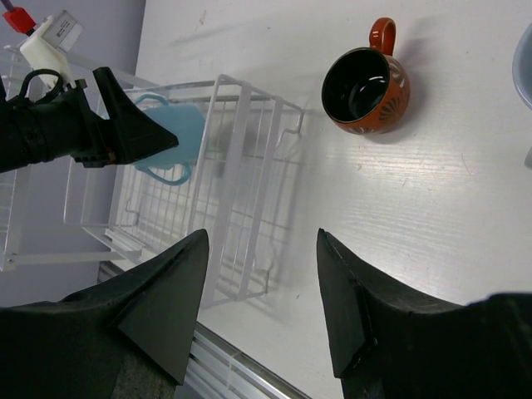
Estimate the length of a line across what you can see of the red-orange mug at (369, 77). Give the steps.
True size ≈ 8.2 cm
Opposite edges: (345, 53), (404, 112)
Size in pixels = √((404 - 345)² + (112 - 53)²) = 83 px
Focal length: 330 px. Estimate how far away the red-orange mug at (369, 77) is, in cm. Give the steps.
Distance = focal length × true size / size in pixels = 330 × 8.2 / 83 = 32.6 cm
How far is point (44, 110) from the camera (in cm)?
31.3
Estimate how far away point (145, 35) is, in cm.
74.0
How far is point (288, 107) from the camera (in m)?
0.446
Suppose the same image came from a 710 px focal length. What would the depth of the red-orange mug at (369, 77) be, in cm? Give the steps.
Distance = focal length × true size / size in pixels = 710 × 8.2 / 83 = 70.1 cm
